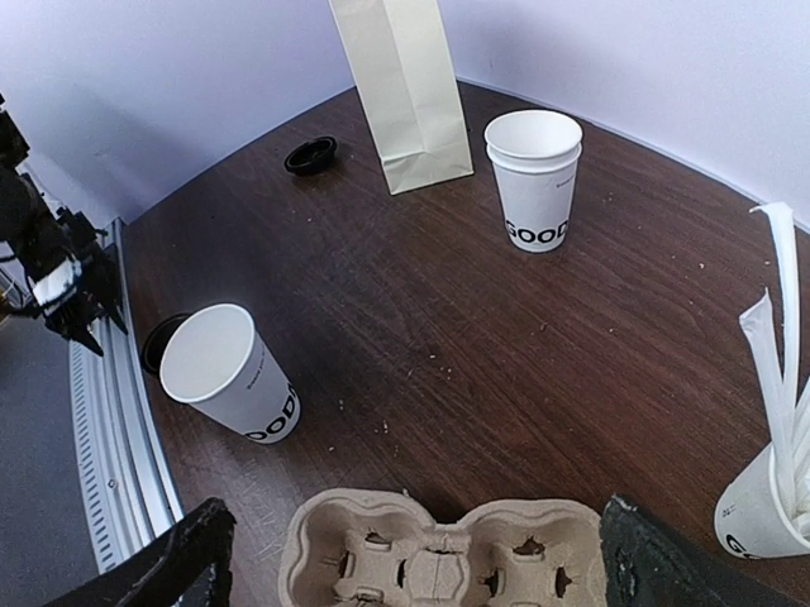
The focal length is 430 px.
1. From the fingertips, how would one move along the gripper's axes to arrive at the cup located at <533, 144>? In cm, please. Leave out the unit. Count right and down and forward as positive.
10.5, -7.2, 31.7
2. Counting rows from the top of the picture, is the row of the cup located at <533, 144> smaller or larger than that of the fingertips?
smaller
